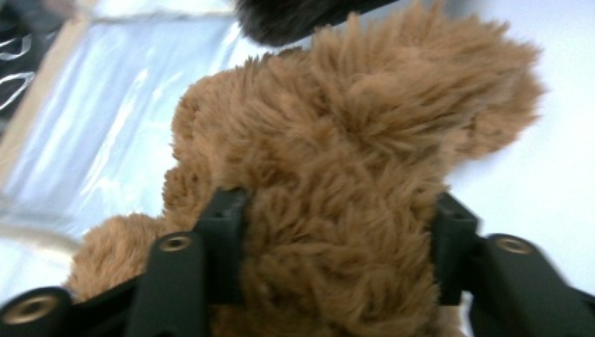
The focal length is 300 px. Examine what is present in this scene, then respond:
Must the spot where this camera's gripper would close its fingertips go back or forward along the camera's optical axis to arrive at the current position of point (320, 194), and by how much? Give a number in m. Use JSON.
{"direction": "back", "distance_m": 0.023}

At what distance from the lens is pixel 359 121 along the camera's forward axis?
0.097m

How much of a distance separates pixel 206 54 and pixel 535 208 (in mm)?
261

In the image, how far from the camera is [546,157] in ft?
0.536

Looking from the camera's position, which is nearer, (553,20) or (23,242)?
(553,20)

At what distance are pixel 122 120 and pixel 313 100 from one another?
0.770ft

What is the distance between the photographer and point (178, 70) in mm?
271

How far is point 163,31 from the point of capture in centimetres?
29.3

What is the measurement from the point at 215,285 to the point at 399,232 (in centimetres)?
5.2

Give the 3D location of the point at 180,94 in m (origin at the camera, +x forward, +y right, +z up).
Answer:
(0.262, -0.100, 0.063)

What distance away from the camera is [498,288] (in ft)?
0.205

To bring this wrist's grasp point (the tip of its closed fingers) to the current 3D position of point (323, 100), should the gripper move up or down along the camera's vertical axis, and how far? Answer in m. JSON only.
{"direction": "up", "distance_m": 0.031}

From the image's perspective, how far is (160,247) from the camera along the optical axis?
0.070 m

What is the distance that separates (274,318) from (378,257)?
32 millimetres

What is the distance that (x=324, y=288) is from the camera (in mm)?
80

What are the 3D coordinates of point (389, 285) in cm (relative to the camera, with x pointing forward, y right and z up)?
(8.0, 2.5, -3.1)

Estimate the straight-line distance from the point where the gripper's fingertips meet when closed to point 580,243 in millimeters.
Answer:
137

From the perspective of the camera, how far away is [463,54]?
4.12 inches

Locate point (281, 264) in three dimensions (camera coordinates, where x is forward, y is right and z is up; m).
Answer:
(0.083, -0.004, -0.026)

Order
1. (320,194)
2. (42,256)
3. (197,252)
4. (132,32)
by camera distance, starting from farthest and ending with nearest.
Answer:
(132,32)
(42,256)
(320,194)
(197,252)

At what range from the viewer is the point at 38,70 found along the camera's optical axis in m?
0.346

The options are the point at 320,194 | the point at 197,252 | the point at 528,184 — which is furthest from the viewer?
the point at 528,184

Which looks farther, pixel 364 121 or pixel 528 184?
pixel 528 184

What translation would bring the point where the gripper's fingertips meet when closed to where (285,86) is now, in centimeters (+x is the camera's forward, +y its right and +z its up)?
(0.5, -1.5, 3.8)

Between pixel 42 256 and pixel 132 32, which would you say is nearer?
pixel 42 256

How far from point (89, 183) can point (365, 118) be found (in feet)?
0.878

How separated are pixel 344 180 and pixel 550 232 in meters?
0.134
